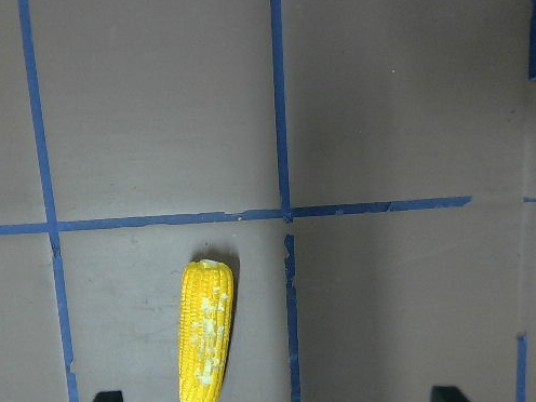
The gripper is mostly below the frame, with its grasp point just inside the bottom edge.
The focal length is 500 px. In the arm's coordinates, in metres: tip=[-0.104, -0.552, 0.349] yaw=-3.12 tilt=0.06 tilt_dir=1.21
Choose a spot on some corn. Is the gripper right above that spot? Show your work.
Corn: at (208, 279)
Where the gripper would land: (254, 223)
Error right in the image: about -0.045 m
Error up in the image: about -0.048 m
Image right, in the arm's axes = (cos(yaw), sin(yaw)) = (cos(-3.12), sin(-3.12)) = (-1.000, -0.022)
Image up, in the arm's axes = (-sin(yaw), cos(yaw)) = (0.022, -1.000)
Move = error right * image right + error up * image up = -0.045 * (-1.000, -0.022) + (-0.048) * (0.022, -1.000) = (0.044, 0.049) m
Goal = tip + move = (-0.104, -0.552) + (0.044, 0.049) = (-0.060, -0.503) m
Distance to move = sqrt(0.044^2 + 0.049^2) = 0.066 m
Lined up (within 0.02 m)? 0.066 >= 0.02, so no
